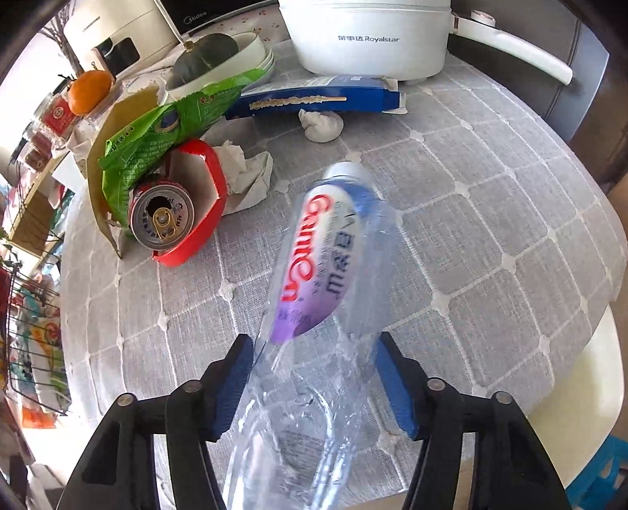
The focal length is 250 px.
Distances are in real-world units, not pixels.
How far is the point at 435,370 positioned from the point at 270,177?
199mm

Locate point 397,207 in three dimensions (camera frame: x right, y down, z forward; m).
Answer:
(0.063, -0.037, 0.177)

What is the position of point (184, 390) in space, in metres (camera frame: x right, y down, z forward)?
(-0.045, 0.046, 0.066)

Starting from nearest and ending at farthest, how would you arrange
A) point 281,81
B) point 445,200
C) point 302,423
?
point 302,423
point 445,200
point 281,81

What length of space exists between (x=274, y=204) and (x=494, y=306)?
0.186 meters

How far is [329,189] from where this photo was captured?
119 millimetres

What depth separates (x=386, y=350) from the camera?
0.316 feet

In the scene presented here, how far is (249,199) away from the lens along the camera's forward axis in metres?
0.189

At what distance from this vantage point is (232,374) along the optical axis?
0.270 feet

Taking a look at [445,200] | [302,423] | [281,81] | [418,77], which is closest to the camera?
[302,423]

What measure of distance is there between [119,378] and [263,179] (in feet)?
0.762

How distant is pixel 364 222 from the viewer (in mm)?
120

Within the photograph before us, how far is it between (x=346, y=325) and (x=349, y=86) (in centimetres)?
18.6

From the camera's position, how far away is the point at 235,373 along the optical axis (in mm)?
86

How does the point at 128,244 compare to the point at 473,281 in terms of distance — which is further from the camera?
the point at 128,244

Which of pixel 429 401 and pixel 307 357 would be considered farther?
pixel 307 357

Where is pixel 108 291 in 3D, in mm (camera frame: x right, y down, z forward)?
(-229, 34, 200)

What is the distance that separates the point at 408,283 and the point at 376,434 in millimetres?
103

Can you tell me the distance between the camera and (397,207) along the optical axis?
17.7 cm

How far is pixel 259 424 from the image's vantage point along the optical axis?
8.9cm

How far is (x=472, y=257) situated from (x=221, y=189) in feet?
0.591

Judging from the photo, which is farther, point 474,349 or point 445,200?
point 445,200

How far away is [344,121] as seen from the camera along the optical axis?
0.220 m
